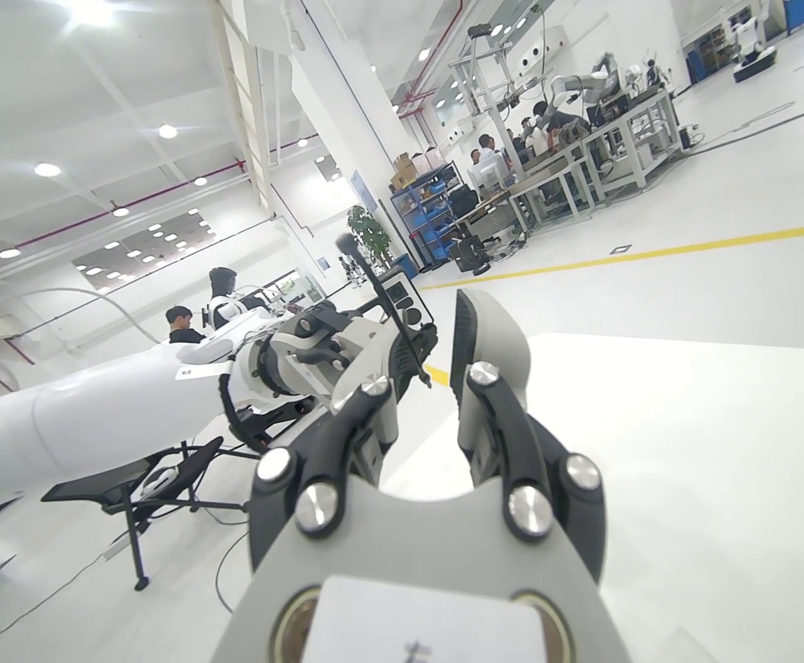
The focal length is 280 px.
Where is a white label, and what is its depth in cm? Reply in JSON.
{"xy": [364, 620], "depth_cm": 4.2}
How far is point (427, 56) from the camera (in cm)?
580.5
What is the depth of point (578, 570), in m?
0.048
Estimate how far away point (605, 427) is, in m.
0.299
